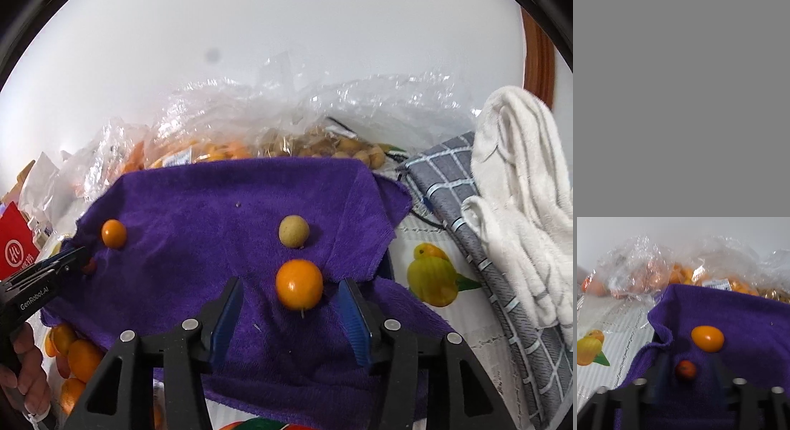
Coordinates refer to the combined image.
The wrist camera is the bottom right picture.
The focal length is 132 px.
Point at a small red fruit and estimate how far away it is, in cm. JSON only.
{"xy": [685, 370], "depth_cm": 12.6}
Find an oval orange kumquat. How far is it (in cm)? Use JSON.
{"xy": [707, 338], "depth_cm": 15.2}
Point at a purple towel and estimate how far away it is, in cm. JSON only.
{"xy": [744, 320], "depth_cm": 21.9}
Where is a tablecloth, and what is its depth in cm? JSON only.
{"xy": [590, 350], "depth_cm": 14.6}
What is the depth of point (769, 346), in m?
0.180
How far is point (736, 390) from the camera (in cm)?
7.2
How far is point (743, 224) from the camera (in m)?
0.240
